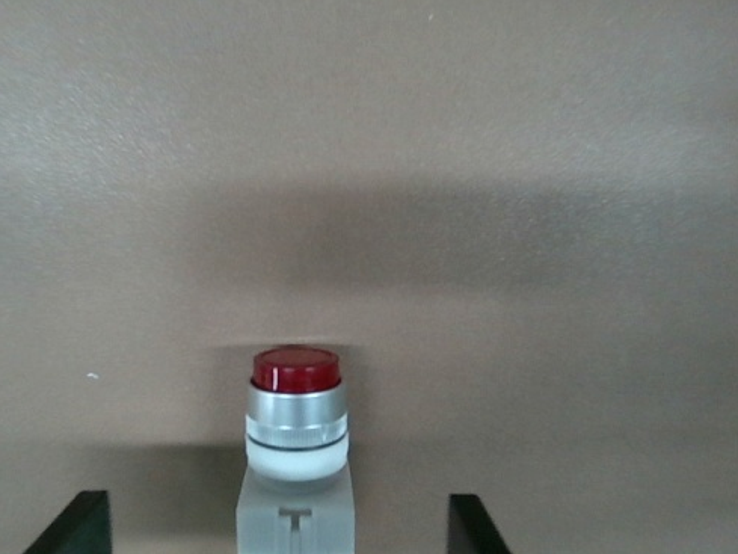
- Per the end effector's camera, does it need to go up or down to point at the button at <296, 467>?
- up
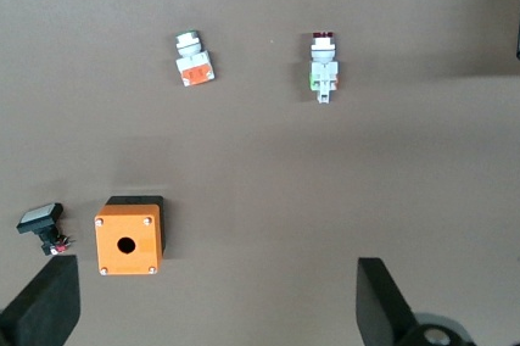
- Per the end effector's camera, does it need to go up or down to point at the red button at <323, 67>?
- up
